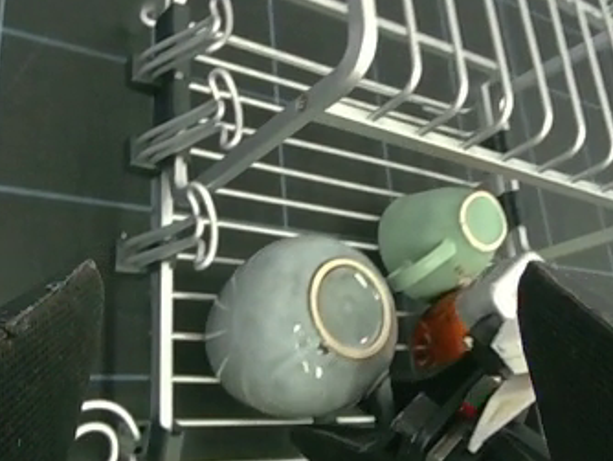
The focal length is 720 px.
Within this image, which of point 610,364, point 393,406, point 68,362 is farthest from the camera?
point 393,406

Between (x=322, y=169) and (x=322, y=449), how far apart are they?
24.5 centimetres

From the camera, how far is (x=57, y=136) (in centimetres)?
45.2

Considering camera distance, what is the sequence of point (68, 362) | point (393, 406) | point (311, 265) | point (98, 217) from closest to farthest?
point (68, 362) → point (311, 265) → point (393, 406) → point (98, 217)

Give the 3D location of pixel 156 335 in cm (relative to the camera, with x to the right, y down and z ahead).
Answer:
(-7.8, 5.5, 38.4)

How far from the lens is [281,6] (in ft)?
1.952

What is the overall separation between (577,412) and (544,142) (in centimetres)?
69.8

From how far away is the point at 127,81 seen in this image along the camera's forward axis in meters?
0.419

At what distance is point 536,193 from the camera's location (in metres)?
0.727

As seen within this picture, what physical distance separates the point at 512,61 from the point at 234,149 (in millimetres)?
537

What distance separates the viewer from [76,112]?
0.463m

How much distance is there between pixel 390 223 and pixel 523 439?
213mm

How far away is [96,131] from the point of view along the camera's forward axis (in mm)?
468

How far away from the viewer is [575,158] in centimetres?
79.5

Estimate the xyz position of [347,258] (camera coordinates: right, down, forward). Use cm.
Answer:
(2.2, 1.4, 38.2)

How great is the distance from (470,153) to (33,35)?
29.5 centimetres

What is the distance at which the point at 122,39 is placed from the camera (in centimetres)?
50.1

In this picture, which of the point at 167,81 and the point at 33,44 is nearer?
the point at 167,81

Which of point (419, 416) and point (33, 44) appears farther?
point (33, 44)

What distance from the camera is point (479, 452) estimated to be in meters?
0.318

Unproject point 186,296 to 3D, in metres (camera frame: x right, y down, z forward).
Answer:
(-0.076, 0.041, 0.464)

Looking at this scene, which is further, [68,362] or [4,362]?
[68,362]

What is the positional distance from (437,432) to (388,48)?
1.438 ft
